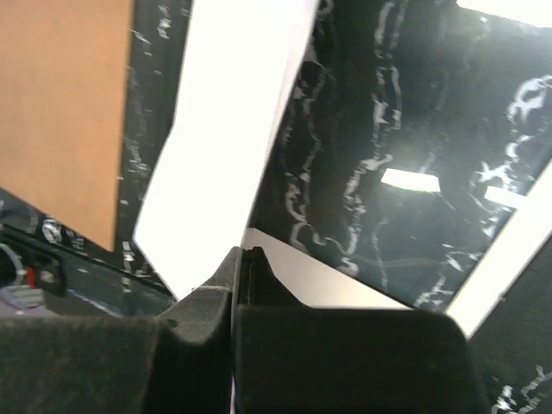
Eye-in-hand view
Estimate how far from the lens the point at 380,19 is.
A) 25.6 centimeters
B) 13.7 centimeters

A

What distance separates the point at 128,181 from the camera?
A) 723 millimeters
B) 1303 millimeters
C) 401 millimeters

C

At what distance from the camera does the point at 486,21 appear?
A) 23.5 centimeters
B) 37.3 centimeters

A

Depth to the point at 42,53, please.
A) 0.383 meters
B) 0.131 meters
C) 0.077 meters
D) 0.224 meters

A

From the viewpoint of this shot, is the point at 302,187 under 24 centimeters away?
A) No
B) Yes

A

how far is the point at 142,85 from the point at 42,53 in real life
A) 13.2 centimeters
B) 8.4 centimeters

A

